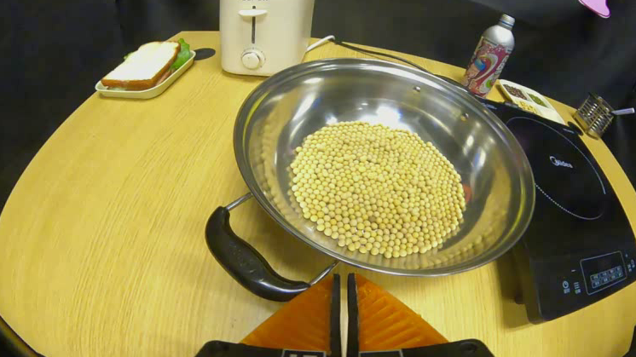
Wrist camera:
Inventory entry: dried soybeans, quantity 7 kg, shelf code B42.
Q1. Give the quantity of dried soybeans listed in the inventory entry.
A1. The listed quantity is 7 kg.

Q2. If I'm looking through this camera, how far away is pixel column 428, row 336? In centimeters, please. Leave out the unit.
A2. 8

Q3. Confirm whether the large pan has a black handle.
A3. Yes, it does.

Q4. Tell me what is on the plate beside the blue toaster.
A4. The toaster is cream-white, not blue; a sandwich.

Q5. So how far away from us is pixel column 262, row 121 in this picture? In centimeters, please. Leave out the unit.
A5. 23

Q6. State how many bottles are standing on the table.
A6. There is one bottle on the table.

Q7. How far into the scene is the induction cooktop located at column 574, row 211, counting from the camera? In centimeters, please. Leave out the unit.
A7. 19

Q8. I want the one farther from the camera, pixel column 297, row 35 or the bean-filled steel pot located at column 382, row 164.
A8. pixel column 297, row 35

